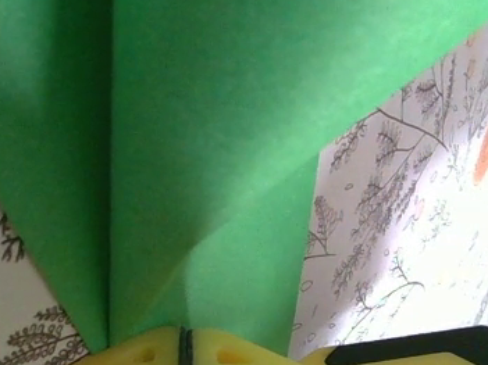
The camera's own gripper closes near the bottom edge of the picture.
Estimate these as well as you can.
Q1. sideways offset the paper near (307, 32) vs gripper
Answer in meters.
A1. 0.012 metres to the right

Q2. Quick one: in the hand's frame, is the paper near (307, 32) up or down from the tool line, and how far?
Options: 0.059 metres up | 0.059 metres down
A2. 0.059 metres up

